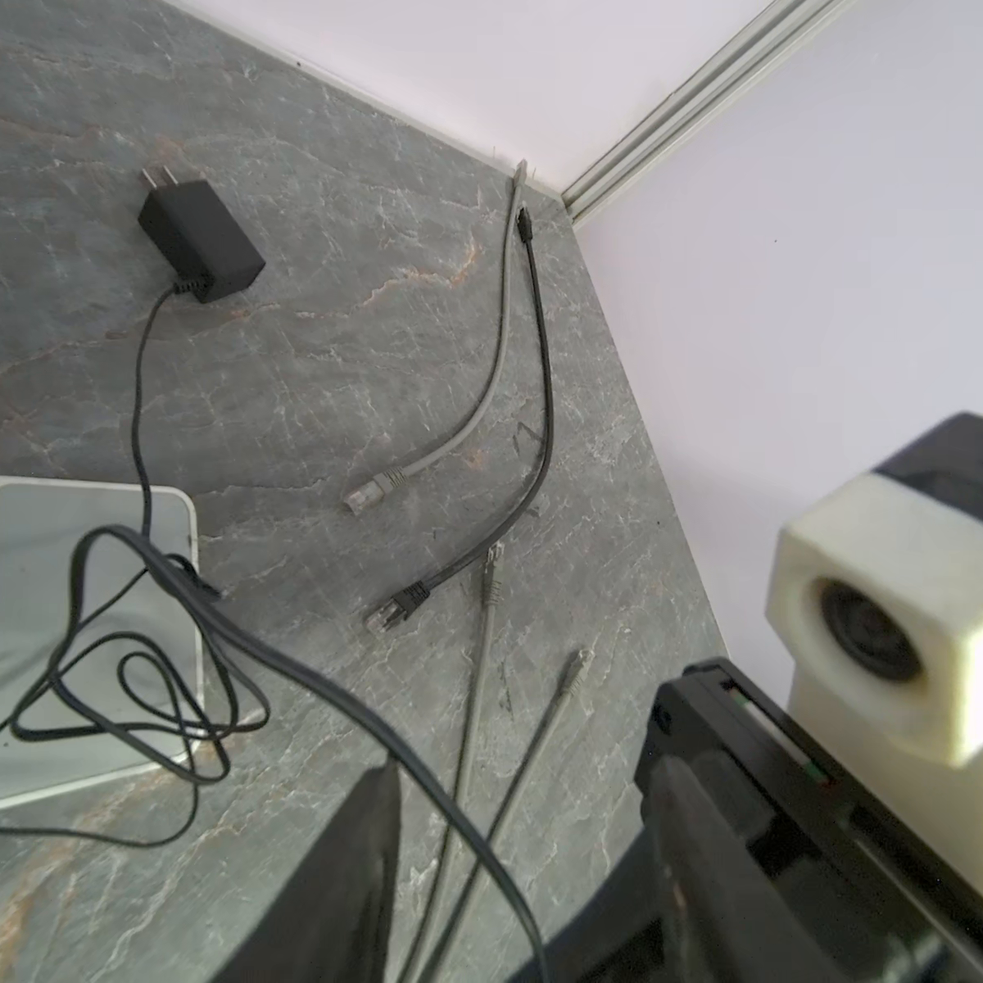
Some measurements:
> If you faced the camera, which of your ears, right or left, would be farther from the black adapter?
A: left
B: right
A: left
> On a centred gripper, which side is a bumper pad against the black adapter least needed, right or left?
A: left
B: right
B: right
